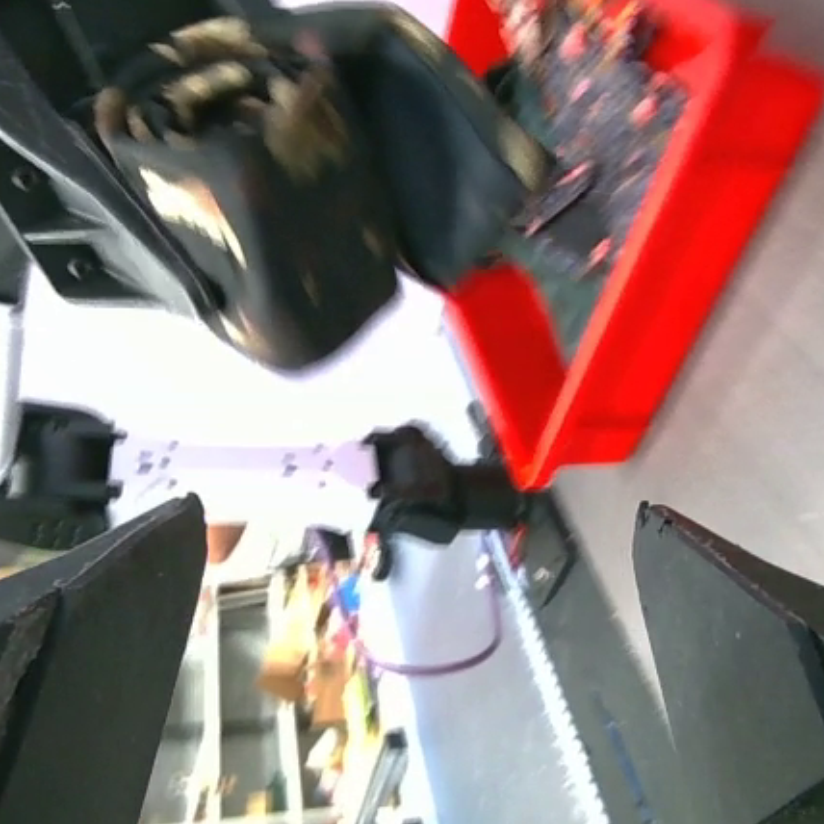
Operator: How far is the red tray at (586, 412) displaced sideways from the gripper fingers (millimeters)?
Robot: 98 mm right
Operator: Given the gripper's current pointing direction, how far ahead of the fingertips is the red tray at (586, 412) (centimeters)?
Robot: 22.0 cm
